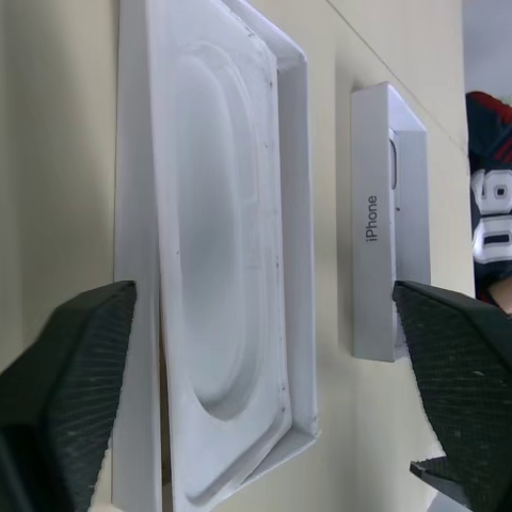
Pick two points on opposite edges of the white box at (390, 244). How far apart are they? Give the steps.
Physical span ≈ 18.1 cm
Endpoints: (389, 84), (392, 361)
Span in pixels = √((392 - 389)² + (361 - 84)²) = 277 px
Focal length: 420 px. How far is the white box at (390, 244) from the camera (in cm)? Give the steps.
Depth = focal length · physical span / span in pixels = 420 · 18.1 / 277 = 27.4 cm
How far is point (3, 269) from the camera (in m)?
0.103
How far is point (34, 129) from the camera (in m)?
0.112
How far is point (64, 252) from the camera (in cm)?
11.6
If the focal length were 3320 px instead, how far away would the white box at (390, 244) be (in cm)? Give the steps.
Depth = focal length · physical span / span in pixels = 3320 · 18.1 / 277 = 216.9 cm
